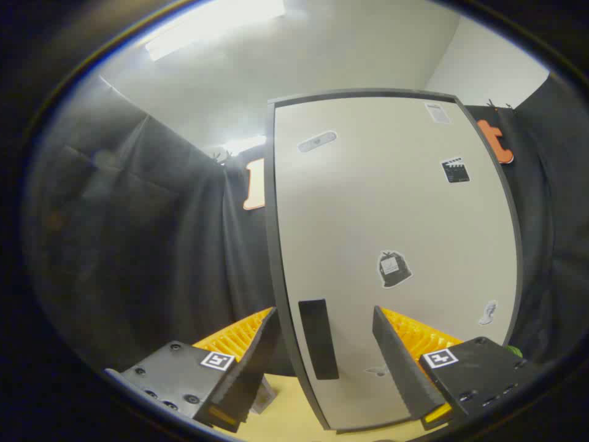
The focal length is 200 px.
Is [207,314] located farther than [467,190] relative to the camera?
Yes

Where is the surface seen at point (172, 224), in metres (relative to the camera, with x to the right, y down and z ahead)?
(-0.547, 0.010, 0.777)

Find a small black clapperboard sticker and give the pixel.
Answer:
(455, 170)

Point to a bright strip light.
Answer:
(213, 27)

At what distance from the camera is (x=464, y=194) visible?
0.195m

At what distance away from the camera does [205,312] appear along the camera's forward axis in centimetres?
76.4

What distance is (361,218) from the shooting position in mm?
225

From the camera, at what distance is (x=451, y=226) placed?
0.191 meters

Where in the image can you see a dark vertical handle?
(318, 339)

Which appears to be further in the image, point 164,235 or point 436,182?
point 164,235

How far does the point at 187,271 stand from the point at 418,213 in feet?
2.895

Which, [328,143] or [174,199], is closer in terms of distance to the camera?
[328,143]

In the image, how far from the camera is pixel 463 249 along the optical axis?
180 mm

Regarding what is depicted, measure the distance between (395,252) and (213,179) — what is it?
1.107 metres

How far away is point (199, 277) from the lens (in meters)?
0.822

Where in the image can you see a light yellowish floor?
[296,417]

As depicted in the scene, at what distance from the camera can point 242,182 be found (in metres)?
1.075

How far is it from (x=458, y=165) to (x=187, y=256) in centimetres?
96.7

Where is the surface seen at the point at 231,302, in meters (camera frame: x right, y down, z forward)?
(-0.318, 0.436, 0.863)

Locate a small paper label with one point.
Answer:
(438, 113)

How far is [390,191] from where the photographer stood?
0.223 m

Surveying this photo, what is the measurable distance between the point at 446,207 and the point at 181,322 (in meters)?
0.952

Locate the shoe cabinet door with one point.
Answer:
(400, 215)
